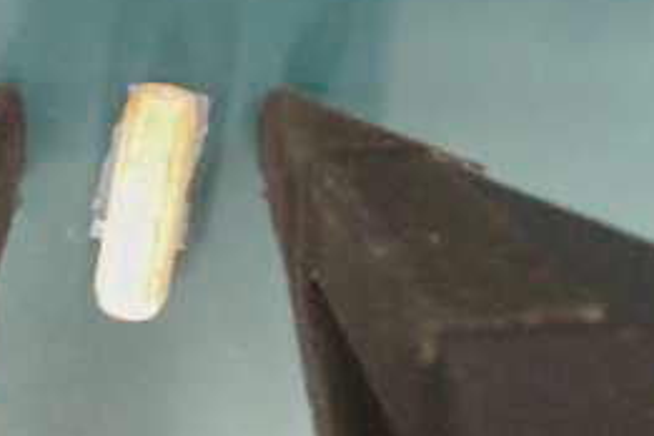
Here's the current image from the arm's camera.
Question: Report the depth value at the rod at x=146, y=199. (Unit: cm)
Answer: ~16.2 cm.

